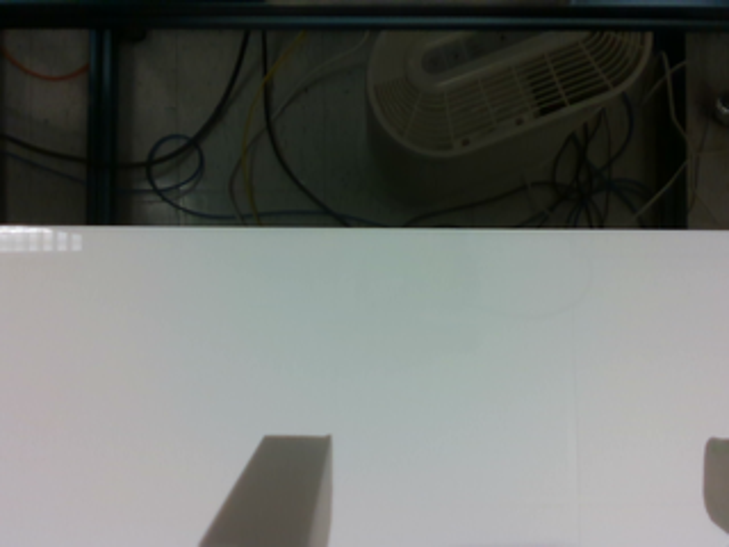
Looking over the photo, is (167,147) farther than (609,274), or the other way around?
(167,147)

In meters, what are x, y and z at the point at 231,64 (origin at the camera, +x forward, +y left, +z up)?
(1.403, 0.269, 0.415)

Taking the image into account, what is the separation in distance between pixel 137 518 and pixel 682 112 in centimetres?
124.1

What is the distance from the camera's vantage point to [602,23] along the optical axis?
0.490m

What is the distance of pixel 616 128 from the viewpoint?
1.350 metres

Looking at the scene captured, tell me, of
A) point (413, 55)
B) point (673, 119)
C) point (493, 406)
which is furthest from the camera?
point (673, 119)

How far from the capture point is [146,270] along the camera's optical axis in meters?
0.451

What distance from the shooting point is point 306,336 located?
0.449 meters

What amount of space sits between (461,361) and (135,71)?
1469mm

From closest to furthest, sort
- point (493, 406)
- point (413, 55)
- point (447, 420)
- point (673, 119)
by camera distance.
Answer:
point (493, 406) < point (447, 420) < point (413, 55) < point (673, 119)

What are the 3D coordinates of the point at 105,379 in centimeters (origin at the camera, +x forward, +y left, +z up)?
(45.0, 16.6, -6.8)

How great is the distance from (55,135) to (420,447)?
123.1 centimetres

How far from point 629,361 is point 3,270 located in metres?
0.484

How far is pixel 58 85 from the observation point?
4.661 ft

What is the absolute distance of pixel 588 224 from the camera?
1.343 metres

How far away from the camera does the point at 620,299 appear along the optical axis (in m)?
0.449

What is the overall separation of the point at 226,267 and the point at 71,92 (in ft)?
3.772

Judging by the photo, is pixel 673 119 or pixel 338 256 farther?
pixel 673 119

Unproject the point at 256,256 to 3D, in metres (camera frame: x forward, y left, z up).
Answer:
(0.450, 0.071, 0.011)

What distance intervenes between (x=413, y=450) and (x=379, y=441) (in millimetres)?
23

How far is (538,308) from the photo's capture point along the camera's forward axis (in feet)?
1.472

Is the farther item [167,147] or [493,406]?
[167,147]

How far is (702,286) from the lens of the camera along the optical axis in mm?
450
